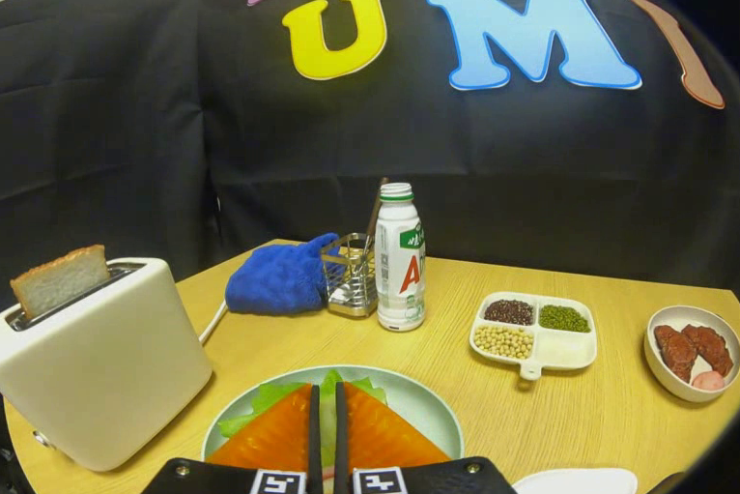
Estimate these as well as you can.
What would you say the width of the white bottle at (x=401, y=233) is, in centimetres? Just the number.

6.0

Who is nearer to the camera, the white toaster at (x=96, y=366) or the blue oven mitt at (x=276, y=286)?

white toaster

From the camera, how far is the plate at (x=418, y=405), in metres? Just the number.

0.245

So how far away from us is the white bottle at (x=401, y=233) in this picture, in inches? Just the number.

14.0

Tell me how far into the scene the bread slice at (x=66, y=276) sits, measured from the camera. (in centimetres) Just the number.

21.4

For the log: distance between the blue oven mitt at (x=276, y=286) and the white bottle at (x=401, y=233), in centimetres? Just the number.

21.2

